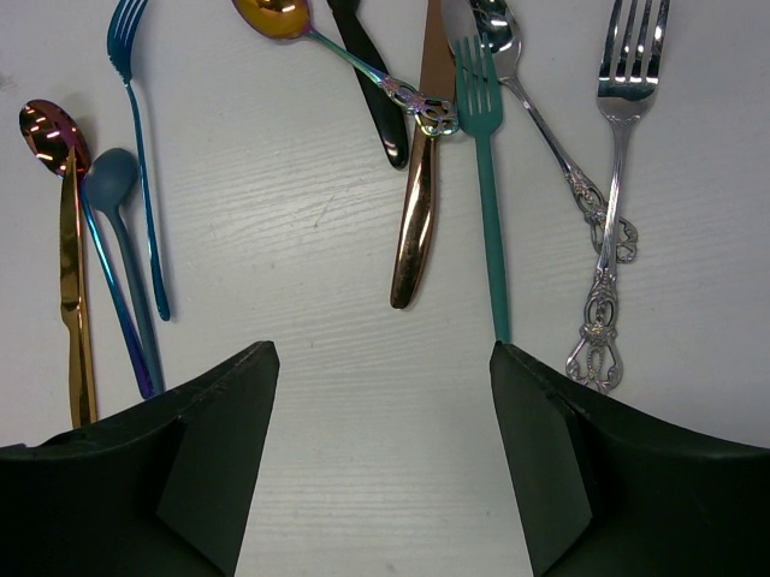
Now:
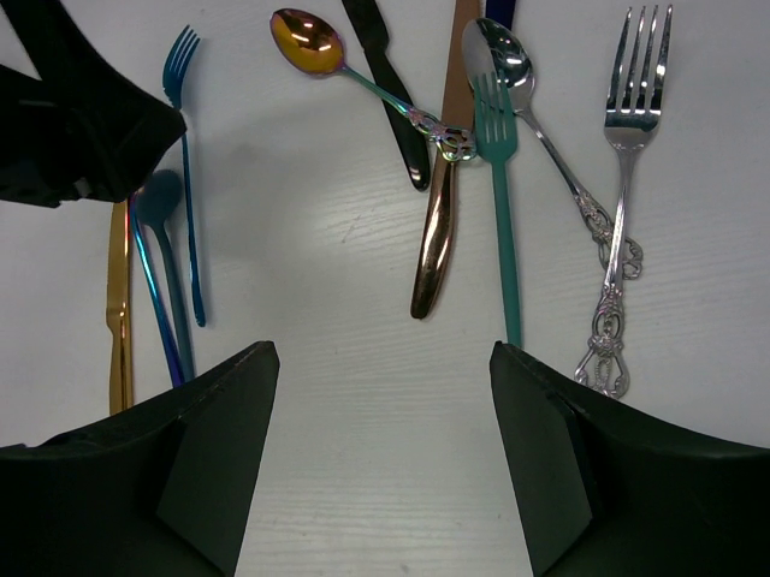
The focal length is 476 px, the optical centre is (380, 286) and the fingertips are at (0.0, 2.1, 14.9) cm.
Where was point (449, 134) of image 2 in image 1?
[428, 105]
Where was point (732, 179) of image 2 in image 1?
[733, 153]
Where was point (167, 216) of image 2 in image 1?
[122, 201]
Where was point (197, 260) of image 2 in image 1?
[158, 248]
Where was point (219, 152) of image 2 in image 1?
[175, 126]
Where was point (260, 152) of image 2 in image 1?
[221, 126]
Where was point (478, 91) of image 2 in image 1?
[459, 58]
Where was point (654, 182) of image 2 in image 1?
[650, 157]
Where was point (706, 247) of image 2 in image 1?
[705, 227]
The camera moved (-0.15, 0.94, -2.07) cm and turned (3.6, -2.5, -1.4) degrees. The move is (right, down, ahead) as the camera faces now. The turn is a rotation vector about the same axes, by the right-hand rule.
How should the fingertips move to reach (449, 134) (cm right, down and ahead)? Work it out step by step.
Match in image 1: (428, 105)
Lens distortion: small
Corrected for the turn = (428, 105) rotated by (-3.6, 2.5, 1.4) degrees = (452, 139)
Shift in y = 139 - 134 = 5 px, too small to triangulate
Depth ≈ 27.1 cm
Right of the camera = (x - centre x) × depth / focal length = (449 - 380) × 27.1 / 476 = 3.9 cm
Down from the camera = (y - centre y) × depth / focal length = (134 - 286) × 27.1 / 476 = -8.7 cm
Offset = (right, down, depth) - fingertips = (3.9, -8.7, 27.1) - (0.0, 2.1, 14.9) = (3.9, -10.8, 12.2) cm
Between the fingers? no
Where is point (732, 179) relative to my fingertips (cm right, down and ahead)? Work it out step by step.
Match in image 1: (733, 153)
Lens distortion: small
Corrected for the turn = (733, 153) rotated by (-3.6, 2.5, 1.4) degrees = (763, 190)
Shift in x = 763 - 732 = 31 px
Pixels from centre = 763 - 380 = 383 px
Depth = (focal length × move right - pixels from centre × move ahead) / shift = (476 × (-0.15) - 383 × (-2.07)) / 31 = (-71.4 - (-792.81)) / 31 = 721.41 / 31 = 23.3 cm
Right of the camera ≈ 17.5 cm
Down from the camera ≈ -5.3 cm
Offset = (right, down, depth) - fingertips = (17.5, -5.3, 23.3) - (0.0, 2.1, 14.9) = (17.5, -7.4, 8.4) cm
Between the fingers? no
